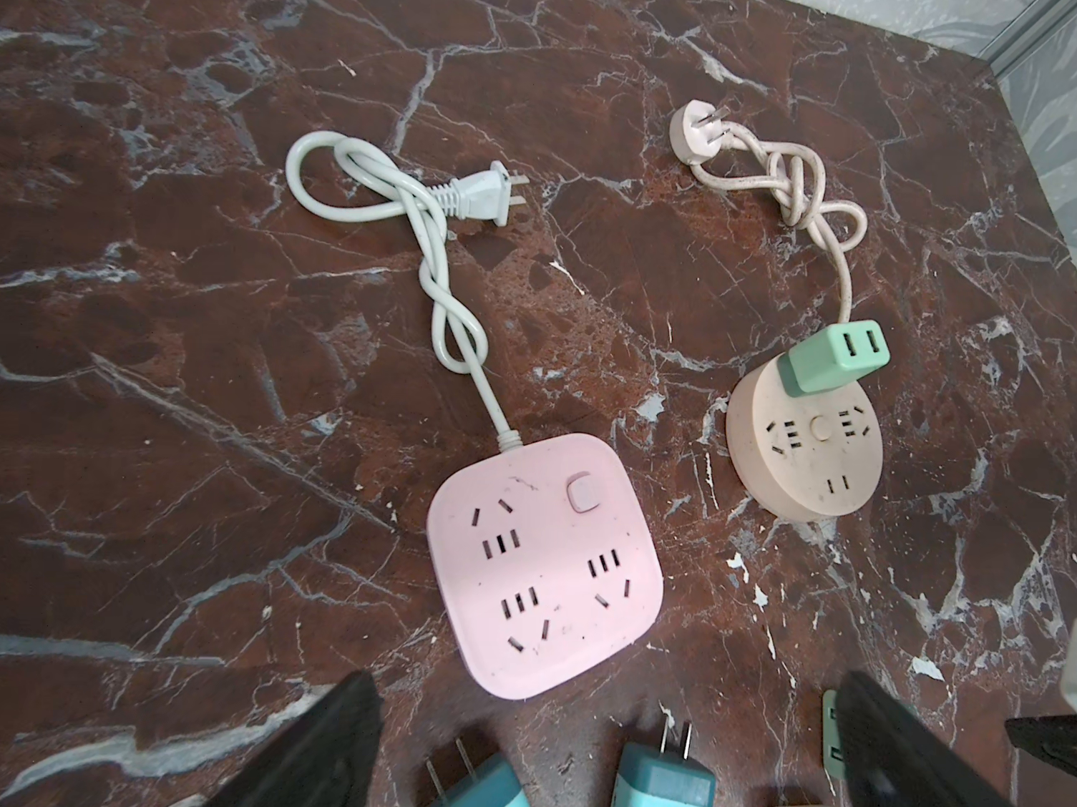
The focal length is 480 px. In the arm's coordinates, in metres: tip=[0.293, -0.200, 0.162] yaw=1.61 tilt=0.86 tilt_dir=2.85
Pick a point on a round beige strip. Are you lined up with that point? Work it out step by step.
Round beige strip: at (804, 446)
Going straight down, the gripper lands at: (501, 654)
Offset right in the picture: about 0.174 m
Offset up in the picture: about 0.102 m
Picture right, in the arm's axes = (cos(yaw), sin(yaw)) = (cos(1.61), sin(1.61)) = (-0.039, 0.999)
Picture up, in the arm's axes = (-sin(yaw), cos(yaw)) = (-0.999, -0.039)
Move = offset right * picture right + offset up * picture up = 0.174 * (-0.039, 0.999) + 0.102 * (-0.999, -0.039) = (-0.109, 0.170) m
Target = tip + move = (0.293, -0.200) + (-0.109, 0.170) = (0.184, -0.030) m
Length of the move = sqrt((-0.109)^2 + 0.170^2) = 0.202 m
Lined up (within 0.02 m)? 0.202 >= 0.02, so no
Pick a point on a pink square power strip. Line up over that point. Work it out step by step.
Pink square power strip: at (544, 566)
Going straight down, the gripper lands at: (501, 654)
Offset right in the picture: about 0.017 m
Offset up in the picture: about 0.034 m
Picture right, in the arm's axes = (cos(yaw), sin(yaw)) = (cos(1.61), sin(1.61)) = (-0.039, 0.999)
Picture up, in the arm's axes = (-sin(yaw), cos(yaw)) = (-0.999, -0.039)
Move = offset right * picture right + offset up * picture up = 0.017 * (-0.039, 0.999) + 0.034 * (-0.999, -0.039) = (-0.035, 0.016) m
Target = tip + move = (0.293, -0.200) + (-0.035, 0.016) = (0.258, -0.184) m
Length of the move = sqrt((-0.035)^2 + 0.016^2) = 0.038 m
Lined up before the move (within 0.02 m)? 0.038 >= 0.02, so no
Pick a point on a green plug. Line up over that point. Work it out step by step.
Green plug: at (834, 356)
Going straight down, the gripper lands at: (501, 654)
Offset right in the picture: about 0.161 m
Offset up in the picture: about 0.136 m
Picture right, in the arm's axes = (cos(yaw), sin(yaw)) = (cos(1.61), sin(1.61)) = (-0.039, 0.999)
Picture up, in the arm's axes = (-sin(yaw), cos(yaw)) = (-0.999, -0.039)
Move = offset right * picture right + offset up * picture up = 0.161 * (-0.039, 0.999) + 0.136 * (-0.999, -0.039) = (-0.142, 0.156) m
Target = tip + move = (0.293, -0.200) + (-0.142, 0.156) = (0.151, -0.044) m
Length of the move = sqrt((-0.142)^2 + 0.156^2) = 0.211 m
Lined up before the move (within 0.02 m)? 0.211 >= 0.02, so no
